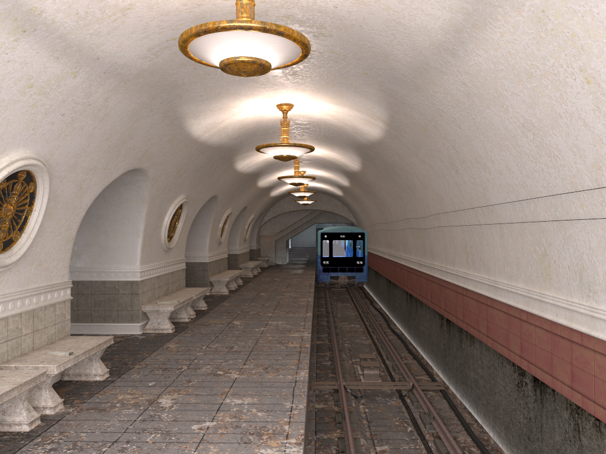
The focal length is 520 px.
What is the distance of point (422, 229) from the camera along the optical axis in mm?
11176

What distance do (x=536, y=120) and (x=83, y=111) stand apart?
4.47m

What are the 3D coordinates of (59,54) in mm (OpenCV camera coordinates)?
(-2105, -1496, 4536)

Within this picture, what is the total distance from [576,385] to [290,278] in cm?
1651

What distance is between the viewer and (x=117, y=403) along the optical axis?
5.68m

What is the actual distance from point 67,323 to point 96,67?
11.4ft

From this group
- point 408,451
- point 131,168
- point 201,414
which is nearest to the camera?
point 201,414

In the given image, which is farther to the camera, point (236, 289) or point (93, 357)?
point (236, 289)

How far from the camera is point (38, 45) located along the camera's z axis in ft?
13.9

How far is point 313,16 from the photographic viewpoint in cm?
517

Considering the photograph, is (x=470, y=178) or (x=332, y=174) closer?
(x=470, y=178)

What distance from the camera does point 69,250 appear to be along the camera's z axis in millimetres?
6828

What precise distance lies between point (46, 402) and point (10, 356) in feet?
2.20

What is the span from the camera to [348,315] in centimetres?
1876

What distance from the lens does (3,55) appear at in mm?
4049

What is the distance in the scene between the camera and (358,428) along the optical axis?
25.2ft

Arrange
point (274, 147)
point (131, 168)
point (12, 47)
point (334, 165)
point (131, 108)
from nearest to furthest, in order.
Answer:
point (12, 47) → point (131, 108) → point (131, 168) → point (274, 147) → point (334, 165)

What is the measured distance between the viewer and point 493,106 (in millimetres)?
4906

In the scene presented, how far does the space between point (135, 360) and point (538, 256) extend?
555 cm

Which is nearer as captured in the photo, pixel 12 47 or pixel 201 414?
pixel 12 47

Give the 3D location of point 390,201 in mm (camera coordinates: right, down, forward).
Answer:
(2305, -664, 13856)

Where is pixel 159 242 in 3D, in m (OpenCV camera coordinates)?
(-2.92, 0.32, 10.69)

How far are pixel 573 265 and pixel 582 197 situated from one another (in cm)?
73
